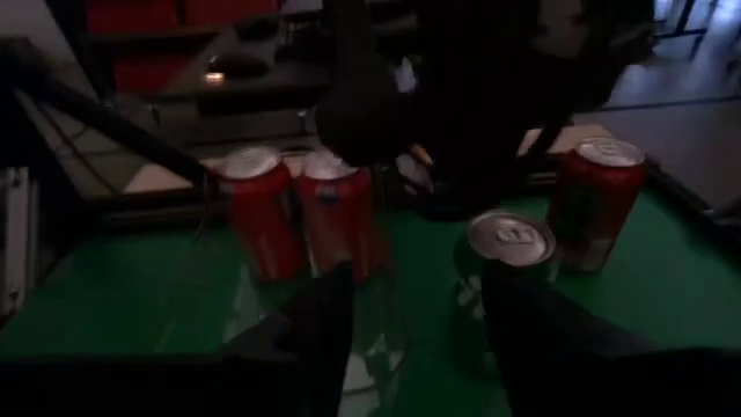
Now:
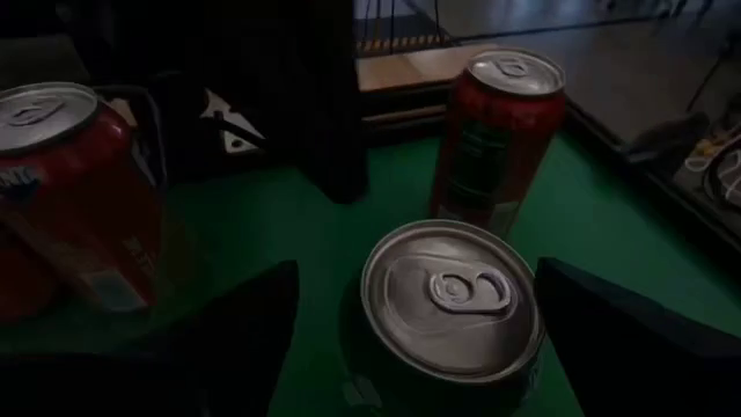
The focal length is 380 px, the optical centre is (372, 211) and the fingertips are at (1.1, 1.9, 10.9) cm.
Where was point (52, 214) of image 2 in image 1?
[335, 215]
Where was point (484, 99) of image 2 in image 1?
[585, 167]
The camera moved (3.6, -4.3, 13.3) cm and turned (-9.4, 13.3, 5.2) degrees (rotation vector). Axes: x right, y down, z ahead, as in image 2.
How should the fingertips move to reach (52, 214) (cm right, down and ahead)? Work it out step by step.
In image 1: (335, 215)
Lens distortion: small
Corrected for the turn = (335, 215) rotated by (9.4, -13.3, -5.2) degrees = (239, 158)
Shift in x = 239 - 52 = 187 px
Pixels from centre = 239 - 372 = -133 px
Depth = (focal length · move right - pixels from centre · move ahead) / shift = (380 · 3.6 - (-133) · 13.3) / 187 = (1368 - (-1768.9)) / 187 = 3136.9 / 187 = 16.8 cm
Right of the camera ≈ -14.4 cm
Down from the camera ≈ 0.1 cm
From the fingertips = (right, down, depth) - fingertips = (-14.4, 0.1, 16.8) - (1.1, 1.9, 10.9) = (-15.5, -1.8, 5.9) cm
Would the fingertips close on that exact spot? no
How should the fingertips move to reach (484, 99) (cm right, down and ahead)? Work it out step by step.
In image 1: (585, 167)
Lens distortion: small
Corrected for the turn = (585, 167) rotated by (9.4, -13.3, -5.2) degrees = (479, 95)
Shift in x = 479 - 484 = -5 px, too small to triangulate
Depth by eye ≈ 20.7 cm
Right of the camera = (x - centre x) · depth / focal length = (484 - 372) · 20.7 / 380 = 6.1 cm
Down from the camera = (y - centre y) · depth / focal length = (99 - 211) · 20.7 / 380 = -6.1 cm
From the fingertips = (right, down, depth) - fingertips = (6.1, -6.1, 20.7) - (1.1, 1.9, 10.9) = (5.0, -8.0, 9.8) cm
Would the fingertips close on that exact spot? no
